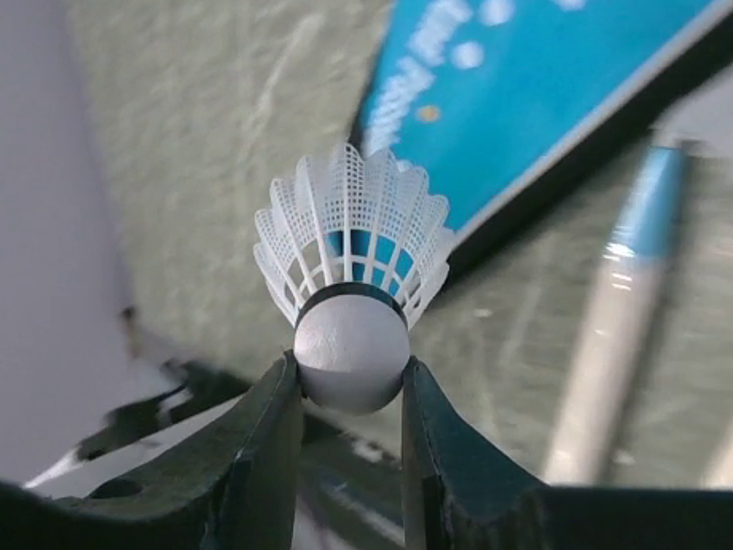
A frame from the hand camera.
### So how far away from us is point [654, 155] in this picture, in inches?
About 9.7 in from the camera.

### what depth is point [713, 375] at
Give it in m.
I'd say 0.268 m.

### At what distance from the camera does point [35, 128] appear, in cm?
75.3 cm, roughly.

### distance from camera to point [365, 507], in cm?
Its depth is about 51.3 cm.

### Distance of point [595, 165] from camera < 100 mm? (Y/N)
N

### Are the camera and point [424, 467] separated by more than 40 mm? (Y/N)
Y

